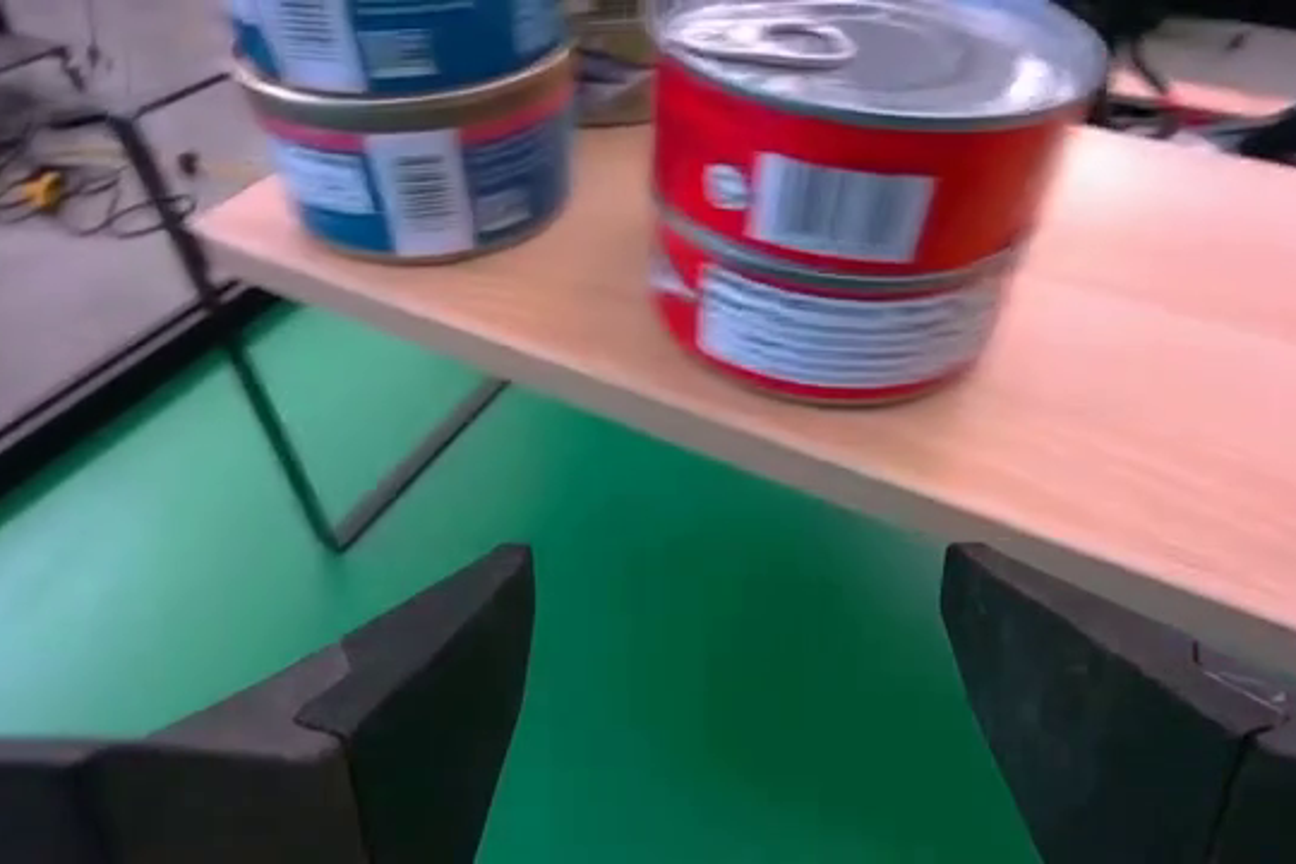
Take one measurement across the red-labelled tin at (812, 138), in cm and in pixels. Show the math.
Real size ≈ 7.4 cm
Endpoints: (656, 138), (1062, 138)
Apparent size = 1062 − 656 = 406 px
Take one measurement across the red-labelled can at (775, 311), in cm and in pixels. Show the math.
Real size ≈ 7.2 cm
Endpoints: (657, 299), (986, 334)
Apparent size = √((986 − 657)² + (334 − 299)²) = 331 px
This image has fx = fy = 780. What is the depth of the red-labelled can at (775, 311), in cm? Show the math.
Depth = focal length × real size ÷ apparent size = 780 × 7.2 ÷ 331 = 17.0 cm
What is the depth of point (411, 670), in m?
0.068
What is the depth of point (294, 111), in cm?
17.6
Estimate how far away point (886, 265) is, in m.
0.143
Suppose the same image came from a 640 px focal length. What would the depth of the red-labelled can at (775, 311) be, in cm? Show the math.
Depth = focal length × real size ÷ apparent size = 640 × 7.2 ÷ 331 = 13.9 cm
